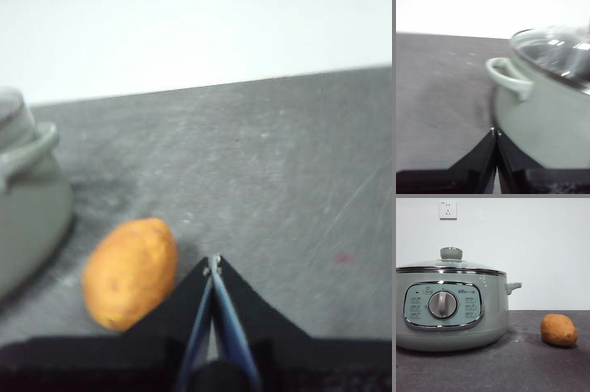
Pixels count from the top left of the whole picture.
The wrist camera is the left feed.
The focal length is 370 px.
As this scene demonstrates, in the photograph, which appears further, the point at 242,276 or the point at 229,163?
the point at 229,163

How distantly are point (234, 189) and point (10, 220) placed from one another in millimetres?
221

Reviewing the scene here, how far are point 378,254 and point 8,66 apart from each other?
920mm

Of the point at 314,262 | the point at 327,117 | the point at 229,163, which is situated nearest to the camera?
the point at 314,262

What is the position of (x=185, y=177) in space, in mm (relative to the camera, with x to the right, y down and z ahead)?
(-14, -24, 463)

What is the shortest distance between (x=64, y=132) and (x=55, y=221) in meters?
0.400

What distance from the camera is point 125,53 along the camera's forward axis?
0.798 meters

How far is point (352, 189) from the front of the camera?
0.362 metres

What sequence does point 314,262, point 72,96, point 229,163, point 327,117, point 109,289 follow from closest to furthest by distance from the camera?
point 109,289 < point 314,262 < point 229,163 < point 327,117 < point 72,96

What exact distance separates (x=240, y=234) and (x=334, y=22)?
51.0cm

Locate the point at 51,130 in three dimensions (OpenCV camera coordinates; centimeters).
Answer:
(-12.3, -5.6, 32.2)

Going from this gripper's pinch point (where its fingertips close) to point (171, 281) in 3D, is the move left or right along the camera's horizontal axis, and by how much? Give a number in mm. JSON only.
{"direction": "left", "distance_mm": 25}

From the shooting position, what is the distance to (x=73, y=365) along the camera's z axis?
2.09 inches

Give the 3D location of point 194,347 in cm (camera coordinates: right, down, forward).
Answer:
(0.0, 3.5, 8.6)

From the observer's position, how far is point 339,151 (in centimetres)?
43.0

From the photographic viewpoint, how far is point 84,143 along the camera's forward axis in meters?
0.640

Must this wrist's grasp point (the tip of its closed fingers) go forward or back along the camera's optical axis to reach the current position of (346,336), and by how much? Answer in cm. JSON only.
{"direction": "forward", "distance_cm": 10.0}

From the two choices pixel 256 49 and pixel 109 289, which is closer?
pixel 109 289

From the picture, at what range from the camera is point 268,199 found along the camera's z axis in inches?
14.93

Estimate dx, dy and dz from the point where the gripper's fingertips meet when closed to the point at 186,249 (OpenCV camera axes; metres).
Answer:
(-0.015, 0.024, 0.209)

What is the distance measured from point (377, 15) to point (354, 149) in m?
0.351

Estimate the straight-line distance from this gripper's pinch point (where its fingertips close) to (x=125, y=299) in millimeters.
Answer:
137

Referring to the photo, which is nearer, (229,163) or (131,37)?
(229,163)

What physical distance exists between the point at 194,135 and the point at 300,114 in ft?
0.541

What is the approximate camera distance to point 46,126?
0.331m

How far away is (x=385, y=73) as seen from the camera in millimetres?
617

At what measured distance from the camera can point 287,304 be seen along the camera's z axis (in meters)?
0.265
